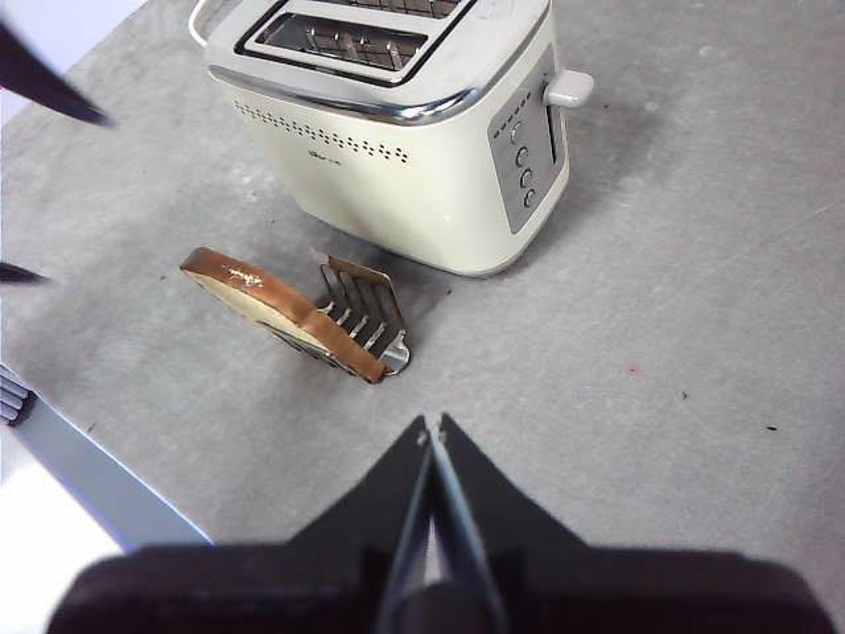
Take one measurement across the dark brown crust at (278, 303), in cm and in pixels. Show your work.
Real size ≈ 15.6 cm
Opposite edges: (193, 252), (384, 366)
Size in pixels = √((384 − 193)² + (366 − 252)²) = 222 px
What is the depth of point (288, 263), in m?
0.55
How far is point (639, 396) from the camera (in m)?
0.40
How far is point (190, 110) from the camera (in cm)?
72.0
